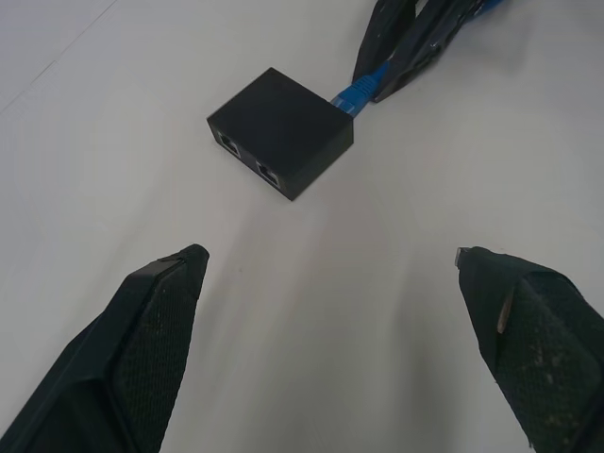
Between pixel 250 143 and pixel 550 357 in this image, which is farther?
pixel 250 143

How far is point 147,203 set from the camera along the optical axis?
18.5 cm

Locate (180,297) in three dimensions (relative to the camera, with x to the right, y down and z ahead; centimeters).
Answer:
(-2.8, 1.6, 8.4)

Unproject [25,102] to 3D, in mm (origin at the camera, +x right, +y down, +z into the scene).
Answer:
(-176, -80, 234)

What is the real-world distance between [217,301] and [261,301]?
0.063 ft

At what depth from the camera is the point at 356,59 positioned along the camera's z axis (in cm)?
20.6

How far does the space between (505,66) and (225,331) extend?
7.40 inches

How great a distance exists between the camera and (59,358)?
0.199 feet

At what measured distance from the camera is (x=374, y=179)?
6.90 inches

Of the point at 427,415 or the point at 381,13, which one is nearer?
the point at 427,415

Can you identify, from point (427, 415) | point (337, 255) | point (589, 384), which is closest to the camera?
point (589, 384)

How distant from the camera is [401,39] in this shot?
18.5 cm

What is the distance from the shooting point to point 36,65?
0.248m

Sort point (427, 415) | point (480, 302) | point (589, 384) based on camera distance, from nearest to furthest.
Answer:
point (589, 384)
point (480, 302)
point (427, 415)

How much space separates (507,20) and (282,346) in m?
0.208

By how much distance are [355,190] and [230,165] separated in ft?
0.212

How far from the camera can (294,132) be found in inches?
6.74

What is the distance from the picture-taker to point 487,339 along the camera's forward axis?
8.3cm

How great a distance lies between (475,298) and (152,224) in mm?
147

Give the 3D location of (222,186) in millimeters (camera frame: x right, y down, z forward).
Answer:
(-40, -21, 185)

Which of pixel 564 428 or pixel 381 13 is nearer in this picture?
pixel 564 428

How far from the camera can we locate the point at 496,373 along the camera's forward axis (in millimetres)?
79
